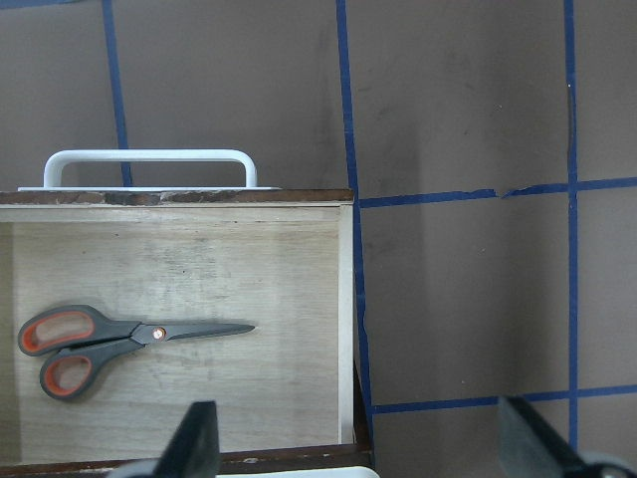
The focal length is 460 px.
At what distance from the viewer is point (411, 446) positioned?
1.771 ft

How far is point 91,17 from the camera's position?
0.482 m

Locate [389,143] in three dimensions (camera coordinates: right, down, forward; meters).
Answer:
(0.071, -0.100, 0.499)

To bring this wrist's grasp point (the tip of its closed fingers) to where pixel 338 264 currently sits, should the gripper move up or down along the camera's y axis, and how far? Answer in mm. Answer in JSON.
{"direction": "up", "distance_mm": 38}

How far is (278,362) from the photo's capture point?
0.398m

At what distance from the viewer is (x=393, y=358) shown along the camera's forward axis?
527 mm

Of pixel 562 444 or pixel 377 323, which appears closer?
pixel 562 444

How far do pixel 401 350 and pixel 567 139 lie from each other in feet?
0.967

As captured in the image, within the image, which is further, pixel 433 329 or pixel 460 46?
pixel 433 329

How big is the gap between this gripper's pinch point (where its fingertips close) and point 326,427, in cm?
26.4

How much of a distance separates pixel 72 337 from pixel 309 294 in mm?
204

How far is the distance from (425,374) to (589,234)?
9.52 inches

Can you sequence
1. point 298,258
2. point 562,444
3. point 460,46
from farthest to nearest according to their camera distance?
point 460,46
point 298,258
point 562,444

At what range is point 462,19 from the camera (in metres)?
0.484

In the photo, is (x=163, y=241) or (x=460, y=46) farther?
(x=460, y=46)

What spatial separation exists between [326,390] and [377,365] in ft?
0.465

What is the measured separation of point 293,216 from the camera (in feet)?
1.177

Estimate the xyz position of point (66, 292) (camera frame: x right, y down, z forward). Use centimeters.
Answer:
(-22.2, 4.8, 39.6)

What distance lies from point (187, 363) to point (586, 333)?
1.432 feet

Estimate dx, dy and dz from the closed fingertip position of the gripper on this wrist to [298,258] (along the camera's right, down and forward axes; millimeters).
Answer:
(-33, -41, 238)

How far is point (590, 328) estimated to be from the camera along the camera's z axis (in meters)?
0.523

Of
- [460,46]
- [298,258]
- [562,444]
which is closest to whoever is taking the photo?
[562,444]

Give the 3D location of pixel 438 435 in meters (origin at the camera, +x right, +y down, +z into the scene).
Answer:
(0.134, 0.234, 0.538)

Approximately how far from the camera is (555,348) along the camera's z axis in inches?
20.70

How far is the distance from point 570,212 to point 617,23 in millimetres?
205

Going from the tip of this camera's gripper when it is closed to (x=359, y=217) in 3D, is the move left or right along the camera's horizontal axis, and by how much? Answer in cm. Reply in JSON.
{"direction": "right", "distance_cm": 2.8}

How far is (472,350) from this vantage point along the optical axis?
1.726 feet
